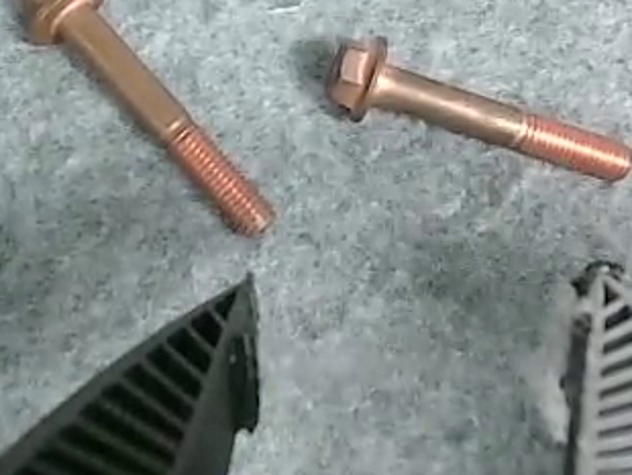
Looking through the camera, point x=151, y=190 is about 208 millimeters away.
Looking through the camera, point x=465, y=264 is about 213 millimeters away.
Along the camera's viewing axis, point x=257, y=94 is 218 millimeters out.
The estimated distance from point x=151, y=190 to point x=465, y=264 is 74 millimeters.
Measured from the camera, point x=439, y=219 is 216 millimeters away.
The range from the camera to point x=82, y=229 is 203 millimeters.
